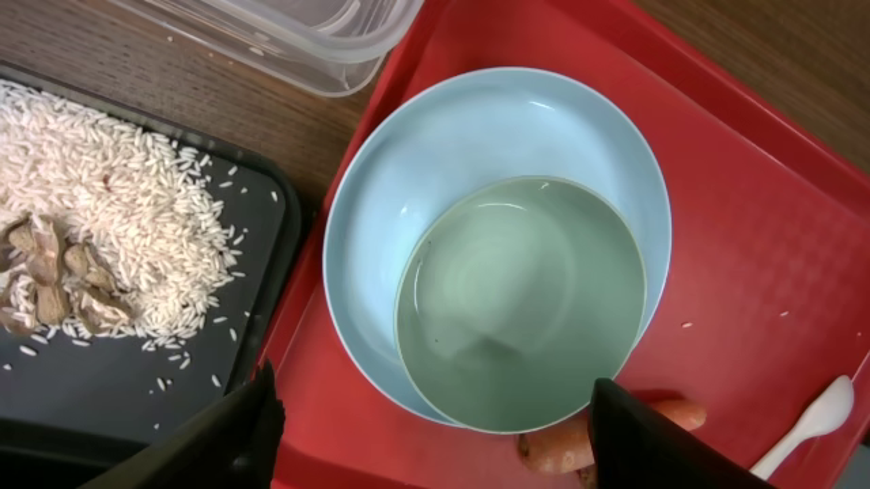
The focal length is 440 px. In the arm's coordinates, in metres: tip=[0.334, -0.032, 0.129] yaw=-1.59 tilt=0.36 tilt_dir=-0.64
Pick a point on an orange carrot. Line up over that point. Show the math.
Orange carrot: at (553, 448)
Where the gripper would land: (377, 267)
Gap right in the image ≈ 0.090 m
Gap up in the image ≈ -0.096 m
Image right, in the arm's axes = (cos(yaw), sin(yaw)) = (cos(-1.59), sin(-1.59)) = (-0.019, -1.000)
Image up, in the arm's axes = (-sin(yaw), cos(yaw)) = (1.000, -0.019)
Move = gap right × image right + gap up × image up = 0.090 × (-0.019, -1.000) + (-0.096) × (1.000, -0.019) = (-0.098, -0.088) m
Target = tip + move = (0.334, -0.032) + (-0.098, -0.088) = (0.236, -0.120) m
Length of the move = √((-0.098)² + (-0.088)²) = 0.132 m
Already lined up (within 0.02 m)? 0.132 ≥ 0.02, so no
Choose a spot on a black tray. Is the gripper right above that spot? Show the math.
Black tray: at (86, 405)
Where the gripper would land: (377, 267)
Gap right in the image ≈ -0.141 m
Gap up in the image ≈ -0.064 m
Image right, in the arm's axes = (cos(yaw), sin(yaw)) = (cos(-1.59), sin(-1.59)) = (-0.019, -1.000)
Image up, in the arm's axes = (-sin(yaw), cos(yaw)) = (1.000, -0.019)
Move = gap right × image right + gap up × image up = -0.141 × (-0.019, -1.000) + (-0.064) × (1.000, -0.019) = (-0.061, 0.142) m
Target = tip + move = (0.334, -0.032) + (-0.061, 0.142) = (0.273, 0.110) m
Length of the move = √((-0.061)² + 0.142²) = 0.155 m
Lined up (within 0.02 m)? 0.155 ≥ 0.02, so no
